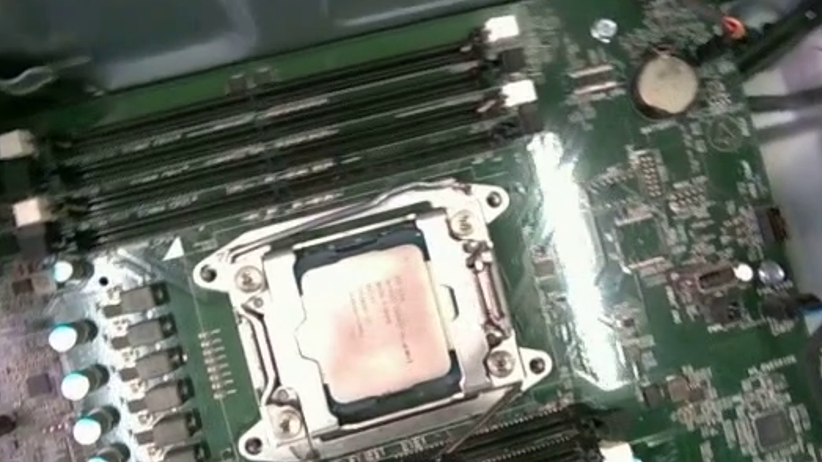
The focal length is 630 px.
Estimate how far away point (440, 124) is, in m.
0.201
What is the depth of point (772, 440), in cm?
21.1
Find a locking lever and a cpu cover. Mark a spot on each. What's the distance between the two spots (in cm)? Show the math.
Locking lever: at (494, 414), depth ≈ 20.2 cm
Cpu cover: at (480, 300), depth ≈ 19.7 cm
Difference across the image ≈ 3.8 cm
Depth difference = 20.2 - 19.7 = 0.5 cm
Total distance = sqrt(difference across the image^2 + depth difference^2) = sqrt(3.8^2 + 0.5^2) = 3.8 cm
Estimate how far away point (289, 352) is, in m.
0.192
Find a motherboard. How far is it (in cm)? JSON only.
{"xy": [638, 250], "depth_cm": 20.9}
